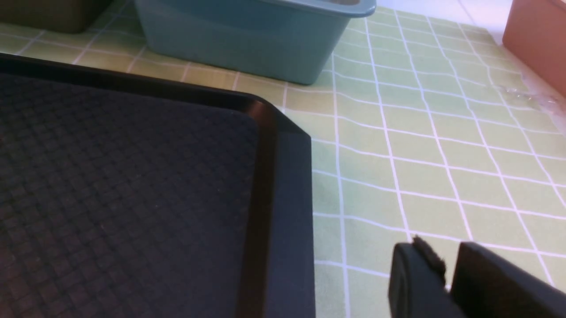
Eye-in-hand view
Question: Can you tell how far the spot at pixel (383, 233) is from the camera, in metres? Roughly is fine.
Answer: 0.26 metres

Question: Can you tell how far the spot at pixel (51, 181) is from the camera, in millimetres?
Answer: 240 millimetres

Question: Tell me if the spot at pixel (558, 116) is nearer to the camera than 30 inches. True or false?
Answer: True

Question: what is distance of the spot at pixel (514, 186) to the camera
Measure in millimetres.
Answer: 316 millimetres

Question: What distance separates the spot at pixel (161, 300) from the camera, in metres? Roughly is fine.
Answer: 0.20 metres

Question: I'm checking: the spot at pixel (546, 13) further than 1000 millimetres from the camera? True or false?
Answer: False

